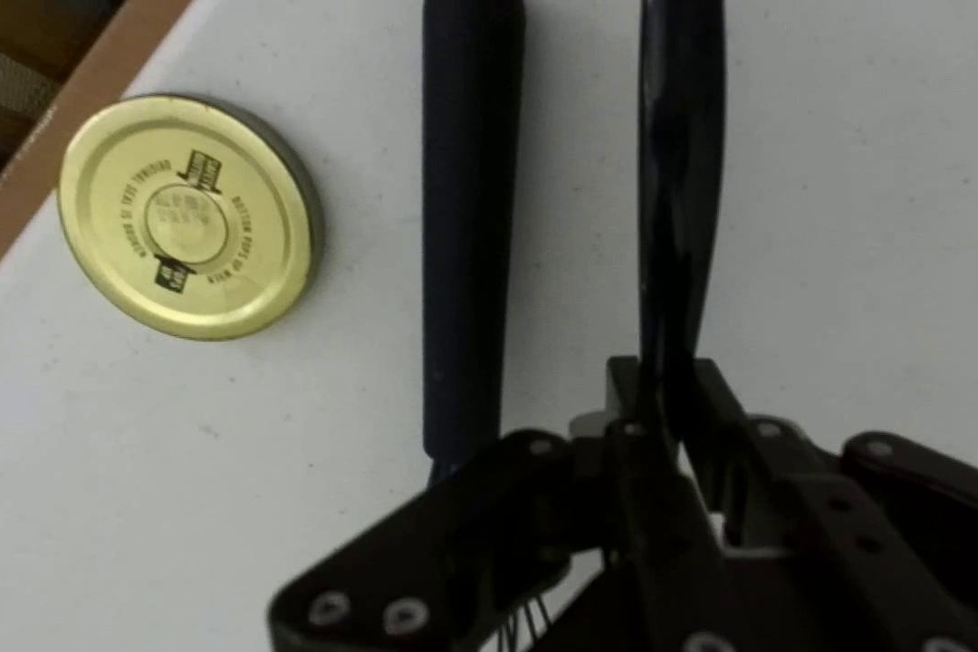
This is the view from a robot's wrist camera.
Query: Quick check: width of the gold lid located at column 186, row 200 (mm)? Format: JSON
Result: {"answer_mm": 65}
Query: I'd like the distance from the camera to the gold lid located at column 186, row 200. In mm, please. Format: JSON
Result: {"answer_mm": 173}
